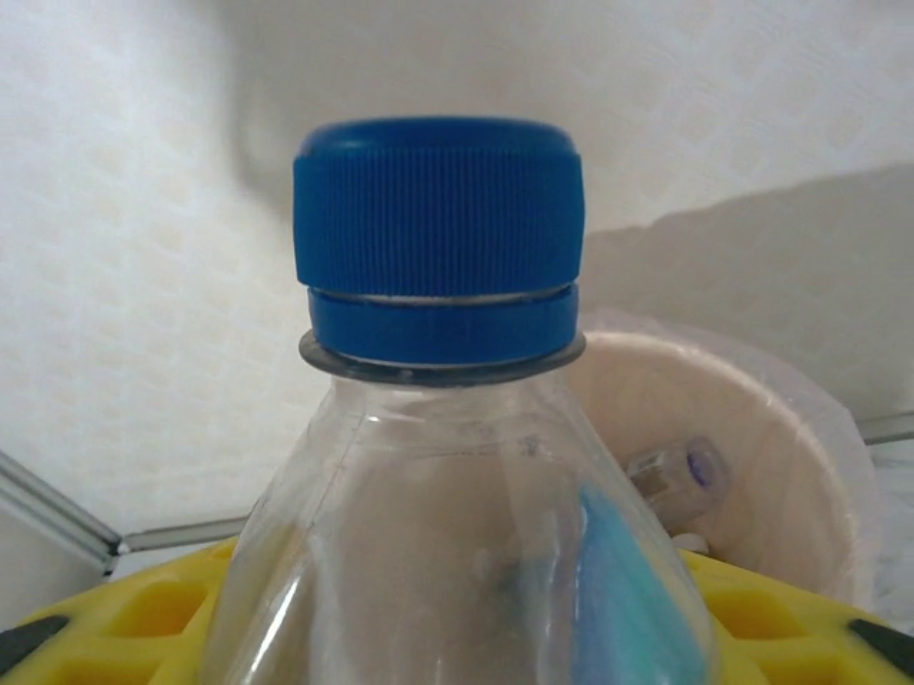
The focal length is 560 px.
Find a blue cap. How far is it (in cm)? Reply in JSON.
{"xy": [439, 224], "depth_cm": 7.7}
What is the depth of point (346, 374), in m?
0.086
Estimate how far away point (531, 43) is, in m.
0.352
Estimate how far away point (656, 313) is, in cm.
50.3
